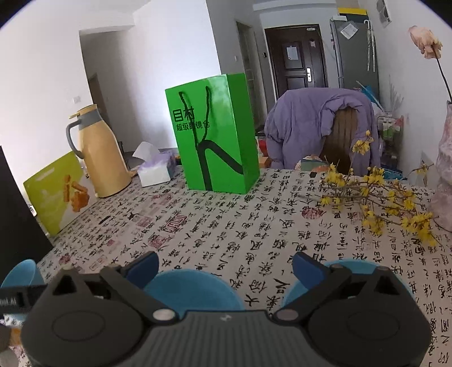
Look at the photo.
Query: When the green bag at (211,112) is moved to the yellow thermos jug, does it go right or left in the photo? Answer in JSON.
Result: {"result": "left"}
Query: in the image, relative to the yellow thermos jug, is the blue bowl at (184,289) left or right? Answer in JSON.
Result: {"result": "right"}
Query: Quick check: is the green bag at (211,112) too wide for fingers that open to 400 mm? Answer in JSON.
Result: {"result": false}
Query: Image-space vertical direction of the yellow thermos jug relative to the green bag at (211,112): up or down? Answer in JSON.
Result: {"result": "down"}
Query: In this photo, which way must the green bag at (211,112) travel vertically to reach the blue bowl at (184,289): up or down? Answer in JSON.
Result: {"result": "down"}
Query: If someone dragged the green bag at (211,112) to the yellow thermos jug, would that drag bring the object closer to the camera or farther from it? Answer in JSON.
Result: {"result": "farther"}
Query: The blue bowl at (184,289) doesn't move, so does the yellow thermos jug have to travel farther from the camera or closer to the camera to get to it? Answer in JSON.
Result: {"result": "closer"}
